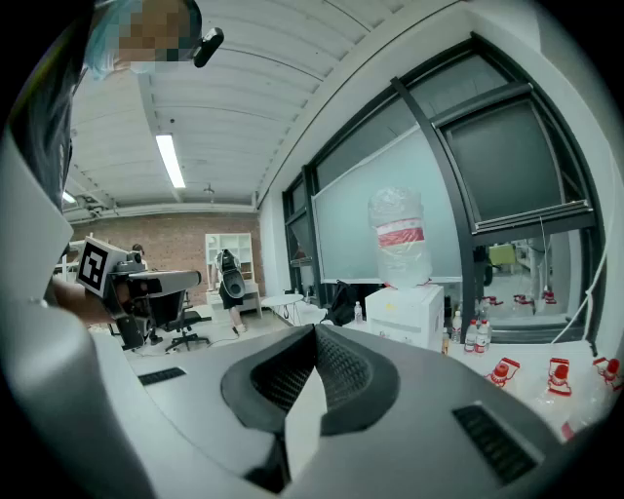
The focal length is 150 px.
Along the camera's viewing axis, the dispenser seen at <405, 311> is 0.53 meters out.
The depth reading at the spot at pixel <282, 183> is 3.01 meters.
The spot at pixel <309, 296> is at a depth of 2.54 meters.
